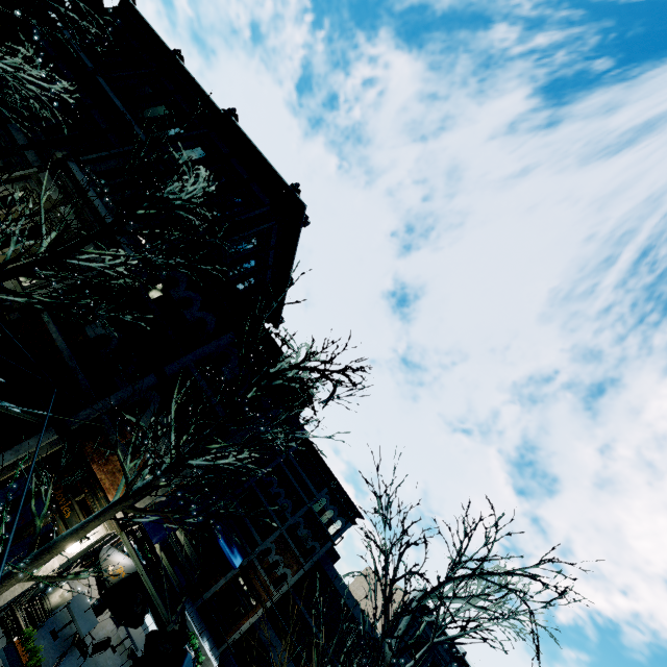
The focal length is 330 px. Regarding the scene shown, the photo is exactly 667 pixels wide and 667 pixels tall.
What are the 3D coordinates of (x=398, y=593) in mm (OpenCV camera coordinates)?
(6006, 23975, 30750)

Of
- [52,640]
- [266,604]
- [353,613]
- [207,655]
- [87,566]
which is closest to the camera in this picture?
[52,640]

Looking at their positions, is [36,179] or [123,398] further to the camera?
[36,179]

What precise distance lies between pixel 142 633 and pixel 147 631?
338 cm

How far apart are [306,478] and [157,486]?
21.4 metres

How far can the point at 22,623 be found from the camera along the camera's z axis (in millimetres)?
7695

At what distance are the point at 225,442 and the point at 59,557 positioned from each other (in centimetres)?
456

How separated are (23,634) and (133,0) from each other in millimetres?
26685

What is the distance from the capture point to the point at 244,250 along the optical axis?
49.5ft

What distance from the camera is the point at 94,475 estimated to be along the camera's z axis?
9.08m

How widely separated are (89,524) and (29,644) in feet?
13.3

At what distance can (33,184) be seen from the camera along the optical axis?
1217 centimetres

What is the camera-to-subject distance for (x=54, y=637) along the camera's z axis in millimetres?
9969

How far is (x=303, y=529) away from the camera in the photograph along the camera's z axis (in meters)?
24.5

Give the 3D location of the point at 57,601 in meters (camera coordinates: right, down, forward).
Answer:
(-7.79, 7.59, 9.43)

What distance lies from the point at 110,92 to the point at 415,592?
38.4m

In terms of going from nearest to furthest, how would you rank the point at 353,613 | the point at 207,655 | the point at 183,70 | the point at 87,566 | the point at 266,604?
the point at 87,566 → the point at 183,70 → the point at 207,655 → the point at 266,604 → the point at 353,613

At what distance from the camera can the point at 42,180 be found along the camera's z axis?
1218 cm

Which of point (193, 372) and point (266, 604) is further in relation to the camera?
point (266, 604)

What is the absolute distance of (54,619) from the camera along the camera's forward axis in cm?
1038

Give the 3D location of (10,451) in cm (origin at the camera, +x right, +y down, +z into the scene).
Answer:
(-860, 315, 889)

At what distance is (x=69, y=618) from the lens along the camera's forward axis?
1101cm

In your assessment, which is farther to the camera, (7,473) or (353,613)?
(353,613)
